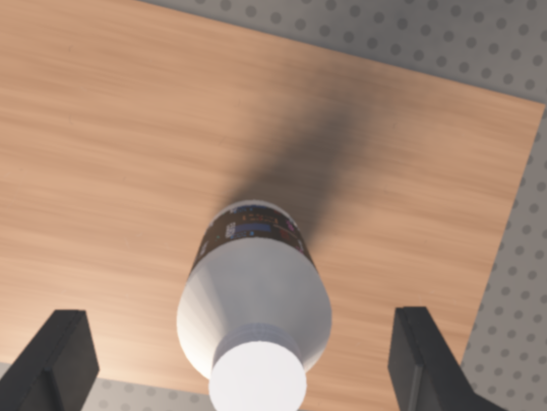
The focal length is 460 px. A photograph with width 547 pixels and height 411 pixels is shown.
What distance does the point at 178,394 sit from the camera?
30.6 cm

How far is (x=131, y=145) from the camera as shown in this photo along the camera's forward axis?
10.72 inches

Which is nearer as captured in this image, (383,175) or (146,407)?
(383,175)

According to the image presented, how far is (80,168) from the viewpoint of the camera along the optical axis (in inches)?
10.76

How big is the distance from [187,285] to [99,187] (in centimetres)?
12.4

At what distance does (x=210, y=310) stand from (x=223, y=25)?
16.9cm

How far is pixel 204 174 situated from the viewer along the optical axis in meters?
0.278

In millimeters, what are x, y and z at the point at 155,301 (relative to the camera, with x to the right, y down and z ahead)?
(-74, 60, 291)

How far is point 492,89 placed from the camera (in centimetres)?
27.9

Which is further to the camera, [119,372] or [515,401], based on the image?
[515,401]

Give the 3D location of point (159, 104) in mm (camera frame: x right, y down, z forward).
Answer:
(-65, -58, 269)

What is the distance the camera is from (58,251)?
0.282 m

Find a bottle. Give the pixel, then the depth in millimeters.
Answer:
[254,313], 158 millimeters

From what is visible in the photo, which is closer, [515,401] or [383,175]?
[383,175]

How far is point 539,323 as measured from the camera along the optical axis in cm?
31.1

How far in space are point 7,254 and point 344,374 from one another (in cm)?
22.5

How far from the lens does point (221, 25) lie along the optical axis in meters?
0.263

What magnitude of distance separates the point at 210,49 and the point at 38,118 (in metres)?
0.105
